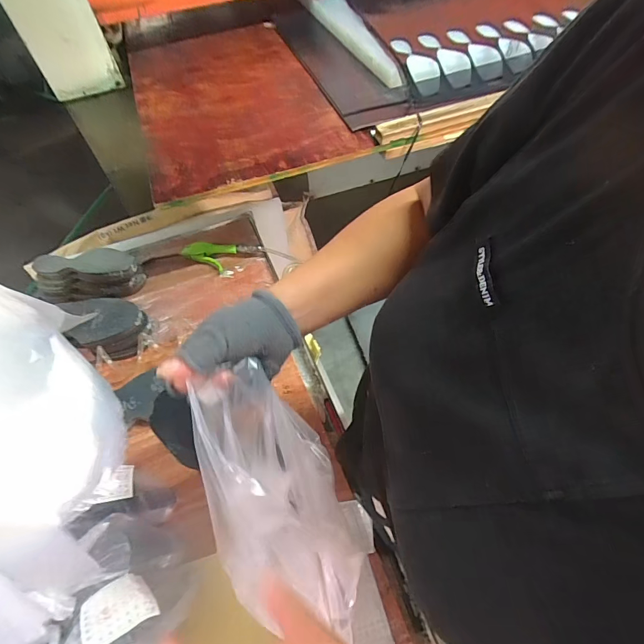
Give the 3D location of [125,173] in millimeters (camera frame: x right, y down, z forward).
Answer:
(-614, -465, 1202)

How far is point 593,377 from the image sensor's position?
170mm

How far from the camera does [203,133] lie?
0.782 metres

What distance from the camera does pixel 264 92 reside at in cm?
84.1

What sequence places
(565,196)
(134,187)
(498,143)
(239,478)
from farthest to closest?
(134,187) → (239,478) → (498,143) → (565,196)

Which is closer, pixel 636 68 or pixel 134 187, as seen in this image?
pixel 636 68

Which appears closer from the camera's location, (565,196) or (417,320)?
(565,196)

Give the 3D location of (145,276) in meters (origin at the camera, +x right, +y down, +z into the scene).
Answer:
(-0.391, -0.100, 0.848)

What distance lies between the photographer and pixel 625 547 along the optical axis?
151 mm

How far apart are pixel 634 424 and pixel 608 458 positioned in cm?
1.7

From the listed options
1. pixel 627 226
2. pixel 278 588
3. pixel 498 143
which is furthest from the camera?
pixel 278 588

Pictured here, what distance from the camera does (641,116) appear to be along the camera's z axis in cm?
16.4

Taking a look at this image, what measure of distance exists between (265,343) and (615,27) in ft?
0.895

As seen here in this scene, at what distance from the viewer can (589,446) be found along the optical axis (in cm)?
16.6

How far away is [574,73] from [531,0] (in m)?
1.133

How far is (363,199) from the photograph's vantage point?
156.0 cm

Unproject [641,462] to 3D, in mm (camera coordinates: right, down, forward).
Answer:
(126, 55, 152)

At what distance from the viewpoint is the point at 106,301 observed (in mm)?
738

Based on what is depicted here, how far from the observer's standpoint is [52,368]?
0.264 m

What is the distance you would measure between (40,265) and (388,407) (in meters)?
0.779

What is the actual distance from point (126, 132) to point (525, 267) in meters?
1.234

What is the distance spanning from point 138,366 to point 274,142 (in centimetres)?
50.3

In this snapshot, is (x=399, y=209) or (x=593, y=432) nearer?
(x=593, y=432)
